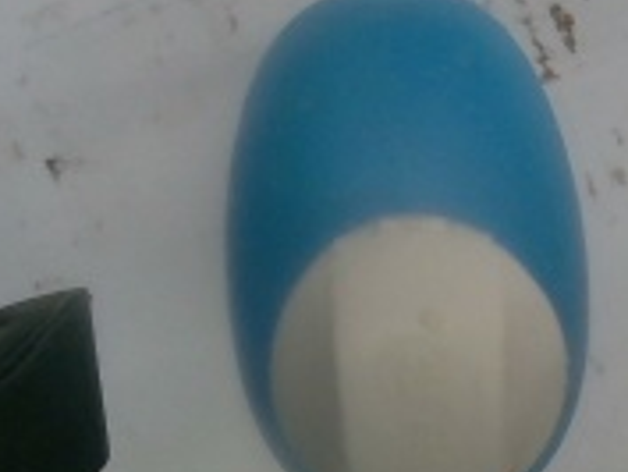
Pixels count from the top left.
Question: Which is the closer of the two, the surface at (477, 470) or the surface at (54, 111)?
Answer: The surface at (477, 470)

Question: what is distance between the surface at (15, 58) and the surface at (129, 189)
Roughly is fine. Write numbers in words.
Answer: Six centimetres

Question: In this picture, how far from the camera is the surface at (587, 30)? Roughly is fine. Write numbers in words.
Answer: Twenty-five centimetres

